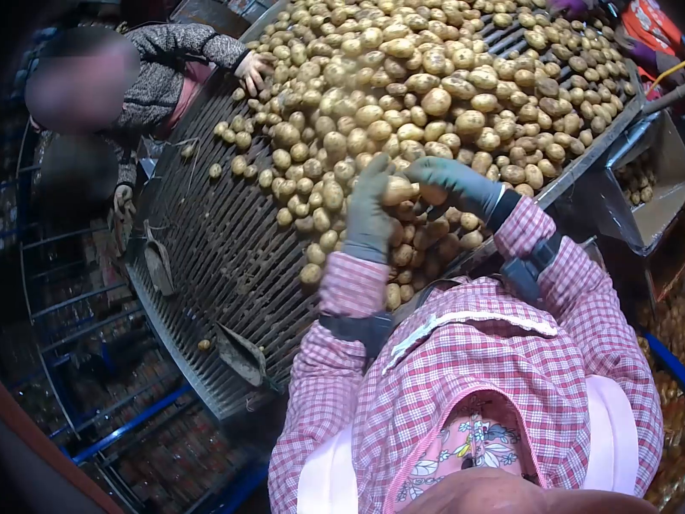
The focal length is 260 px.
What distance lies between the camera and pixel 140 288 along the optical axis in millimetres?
1130

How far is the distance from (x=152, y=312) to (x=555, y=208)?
2.204 metres

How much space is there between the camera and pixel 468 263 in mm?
498

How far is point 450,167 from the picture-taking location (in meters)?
0.357

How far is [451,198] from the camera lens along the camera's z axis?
0.385 m

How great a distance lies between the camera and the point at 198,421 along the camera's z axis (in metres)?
2.960

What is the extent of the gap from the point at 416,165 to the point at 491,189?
12.9 cm

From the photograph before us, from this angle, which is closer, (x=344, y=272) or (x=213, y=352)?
(x=344, y=272)

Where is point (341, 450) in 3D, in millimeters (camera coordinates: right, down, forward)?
(-3, 181, 198)

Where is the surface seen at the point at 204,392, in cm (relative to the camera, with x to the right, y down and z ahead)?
(-70.5, 66.3, 106.1)

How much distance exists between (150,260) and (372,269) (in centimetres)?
107.4

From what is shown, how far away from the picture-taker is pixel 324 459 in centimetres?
18.6

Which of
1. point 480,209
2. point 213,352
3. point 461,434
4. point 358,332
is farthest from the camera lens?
point 213,352

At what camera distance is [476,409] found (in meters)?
0.164

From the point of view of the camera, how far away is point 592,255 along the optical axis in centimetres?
50.1

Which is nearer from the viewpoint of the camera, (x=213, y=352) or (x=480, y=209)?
(x=480, y=209)

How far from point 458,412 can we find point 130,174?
47.63 inches

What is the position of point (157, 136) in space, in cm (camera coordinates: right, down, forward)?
(-123.8, -81.6, 129.2)

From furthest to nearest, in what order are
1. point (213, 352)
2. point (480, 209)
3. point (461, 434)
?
point (213, 352), point (480, 209), point (461, 434)

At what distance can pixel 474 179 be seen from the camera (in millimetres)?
335

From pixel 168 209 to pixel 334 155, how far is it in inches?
31.39

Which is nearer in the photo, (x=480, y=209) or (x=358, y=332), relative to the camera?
(x=480, y=209)

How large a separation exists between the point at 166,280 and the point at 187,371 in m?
0.478
